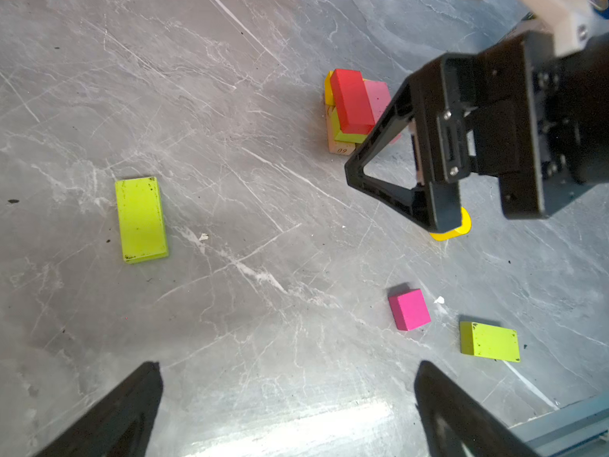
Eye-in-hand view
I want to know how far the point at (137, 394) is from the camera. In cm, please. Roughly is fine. 8 cm
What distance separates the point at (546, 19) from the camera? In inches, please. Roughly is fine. 4 in
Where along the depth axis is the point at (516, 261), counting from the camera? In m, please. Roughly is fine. 0.35 m
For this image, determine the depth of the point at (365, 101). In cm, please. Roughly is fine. 27 cm
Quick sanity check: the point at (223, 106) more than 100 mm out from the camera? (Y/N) Y
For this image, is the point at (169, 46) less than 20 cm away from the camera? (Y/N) N
